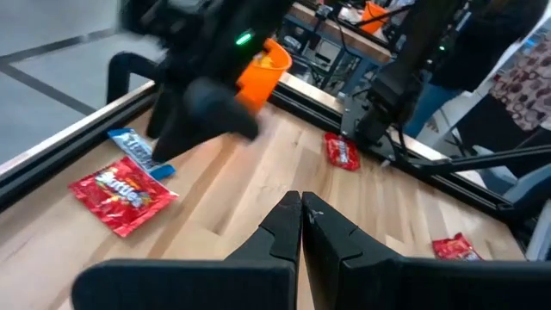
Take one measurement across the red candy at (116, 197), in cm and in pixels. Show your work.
True size: about 6.8 cm
Edge pixels: (98, 217), (142, 170)
Size in pixels = sqrt((142 - 98)^2 + (217 - 170)^2) = 64 px
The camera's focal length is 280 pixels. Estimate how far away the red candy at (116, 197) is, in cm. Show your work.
Distance from the camera = focal length * true size / size in pixels = 280 * 6.8 / 64 = 29.8 cm
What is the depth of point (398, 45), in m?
1.525
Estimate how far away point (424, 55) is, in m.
0.440
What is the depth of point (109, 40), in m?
2.134
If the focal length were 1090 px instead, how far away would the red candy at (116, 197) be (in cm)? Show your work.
Distance from the camera = focal length * true size / size in pixels = 1090 * 6.8 / 64 = 115.8 cm
